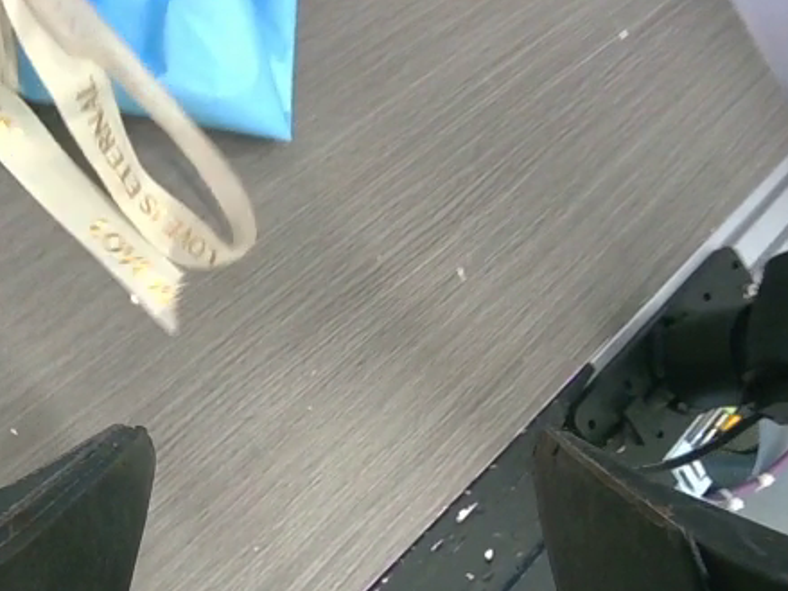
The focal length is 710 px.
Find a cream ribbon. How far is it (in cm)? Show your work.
Pixel: (137, 230)
Endpoints: (14, 175), (140, 63)
Apparent size = √((140 - 14)² + (175 - 63)²) = 169 px
Actual size ≈ 7.7 cm
Distance from the camera = focal length × actual size / apparent size = 710 × 7.7 / 169 = 32.3 cm
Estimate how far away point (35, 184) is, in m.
0.32
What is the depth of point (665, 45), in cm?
50.9
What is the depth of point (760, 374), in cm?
37.0
